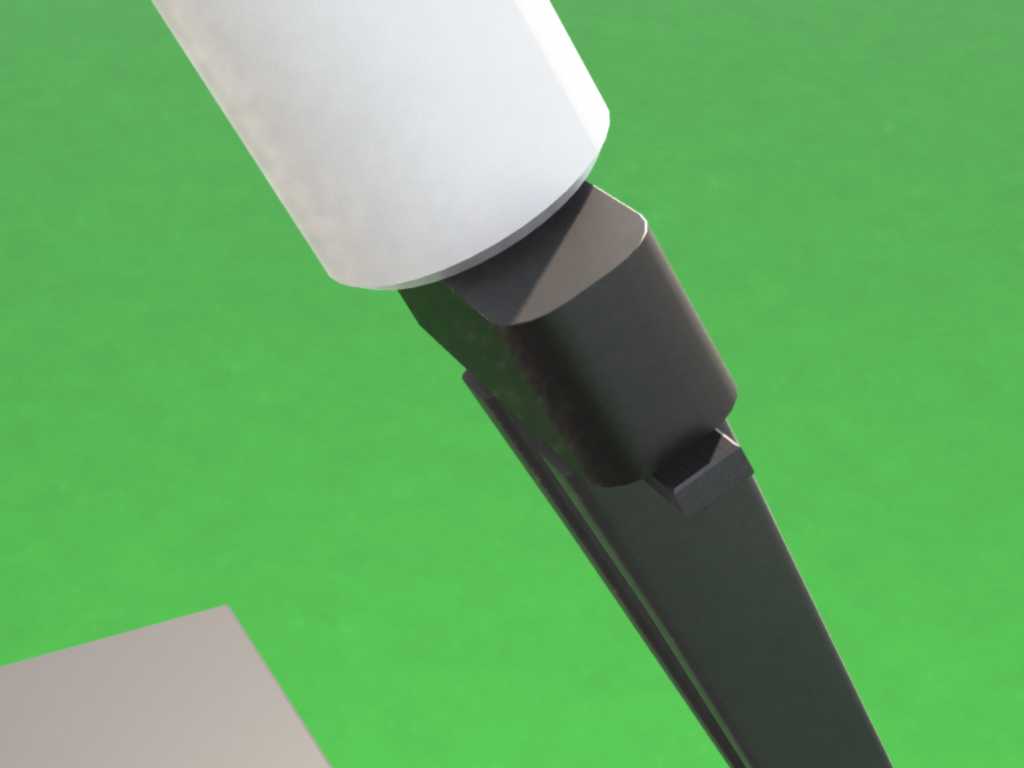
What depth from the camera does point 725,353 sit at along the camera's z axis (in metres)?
2.702

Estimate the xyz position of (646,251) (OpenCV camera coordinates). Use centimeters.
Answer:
(1.9, -1.9, 30.7)

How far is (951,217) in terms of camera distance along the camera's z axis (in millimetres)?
3039

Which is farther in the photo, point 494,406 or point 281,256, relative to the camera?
point 281,256

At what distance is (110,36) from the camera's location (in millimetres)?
3545

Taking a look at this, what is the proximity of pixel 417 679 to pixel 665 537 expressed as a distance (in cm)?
181.5

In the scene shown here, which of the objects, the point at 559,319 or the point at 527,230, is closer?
the point at 559,319

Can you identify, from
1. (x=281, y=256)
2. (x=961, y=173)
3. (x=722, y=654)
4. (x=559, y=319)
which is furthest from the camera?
(x=961, y=173)

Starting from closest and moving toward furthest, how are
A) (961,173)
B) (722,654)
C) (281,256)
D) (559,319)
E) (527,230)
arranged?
1. (559,319)
2. (527,230)
3. (722,654)
4. (281,256)
5. (961,173)

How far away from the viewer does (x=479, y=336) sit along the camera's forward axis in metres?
0.329

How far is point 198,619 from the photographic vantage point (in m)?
0.972

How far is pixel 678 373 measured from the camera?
31.3 cm

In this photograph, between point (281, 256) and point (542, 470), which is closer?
point (542, 470)

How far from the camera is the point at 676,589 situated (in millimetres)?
356

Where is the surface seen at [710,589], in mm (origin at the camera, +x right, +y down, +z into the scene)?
(33, 34, 359)

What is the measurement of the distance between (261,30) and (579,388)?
6.8cm

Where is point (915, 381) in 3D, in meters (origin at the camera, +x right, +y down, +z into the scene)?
(0.496, -0.003, 2.653)

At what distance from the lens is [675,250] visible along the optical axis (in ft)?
9.635

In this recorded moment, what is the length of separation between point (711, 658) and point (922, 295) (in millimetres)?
2532

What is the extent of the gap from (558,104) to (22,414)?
2302mm

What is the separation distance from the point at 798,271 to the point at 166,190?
0.899 m

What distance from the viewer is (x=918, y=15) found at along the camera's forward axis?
3695mm

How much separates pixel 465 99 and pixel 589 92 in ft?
0.090
